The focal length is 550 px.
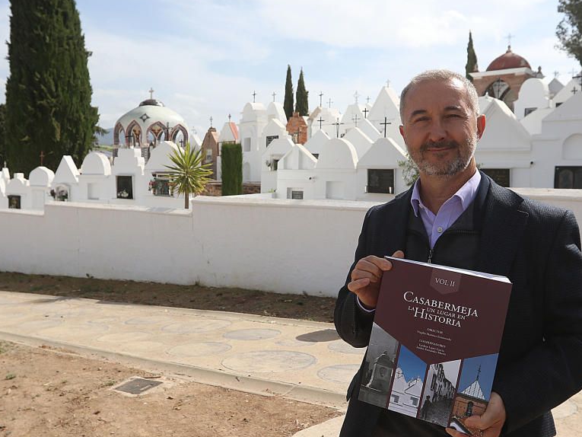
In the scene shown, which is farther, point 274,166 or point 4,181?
point 274,166

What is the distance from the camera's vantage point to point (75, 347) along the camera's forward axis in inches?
255

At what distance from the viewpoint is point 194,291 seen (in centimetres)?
991

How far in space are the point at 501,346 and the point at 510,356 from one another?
1.5 inches

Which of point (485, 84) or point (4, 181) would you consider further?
point (485, 84)

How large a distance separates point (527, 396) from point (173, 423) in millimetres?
3101

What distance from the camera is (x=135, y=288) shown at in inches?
416

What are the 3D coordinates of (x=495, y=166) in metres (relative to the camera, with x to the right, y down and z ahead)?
(5.75, -1.47, 15.81)

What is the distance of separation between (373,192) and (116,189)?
351 inches

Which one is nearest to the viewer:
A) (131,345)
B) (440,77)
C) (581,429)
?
(440,77)

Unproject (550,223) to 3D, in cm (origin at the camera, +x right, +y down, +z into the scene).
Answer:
(83, 2, 182)

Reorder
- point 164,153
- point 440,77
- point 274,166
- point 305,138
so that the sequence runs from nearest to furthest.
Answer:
point 440,77 < point 164,153 < point 274,166 < point 305,138

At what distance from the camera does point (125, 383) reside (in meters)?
5.07

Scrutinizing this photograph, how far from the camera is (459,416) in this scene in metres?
1.66

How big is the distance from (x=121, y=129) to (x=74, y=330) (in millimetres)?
34812

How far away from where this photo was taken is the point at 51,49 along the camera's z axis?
23566 mm

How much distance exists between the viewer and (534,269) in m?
1.80

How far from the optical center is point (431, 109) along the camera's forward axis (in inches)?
75.3

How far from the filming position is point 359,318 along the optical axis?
6.65 ft

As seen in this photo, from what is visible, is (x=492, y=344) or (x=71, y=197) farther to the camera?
(x=71, y=197)

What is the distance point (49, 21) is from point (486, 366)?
85.7ft

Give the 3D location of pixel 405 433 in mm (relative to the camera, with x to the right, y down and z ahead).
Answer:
(392, 736, 1925)

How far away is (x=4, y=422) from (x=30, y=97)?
73.2 ft
